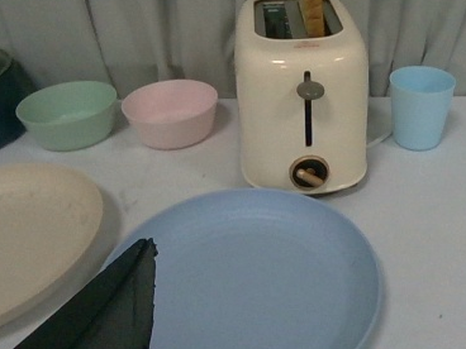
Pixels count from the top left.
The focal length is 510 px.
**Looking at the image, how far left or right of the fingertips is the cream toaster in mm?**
7 millimetres left

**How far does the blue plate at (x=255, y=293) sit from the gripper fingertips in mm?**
343 millimetres

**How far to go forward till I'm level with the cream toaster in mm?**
342 millimetres

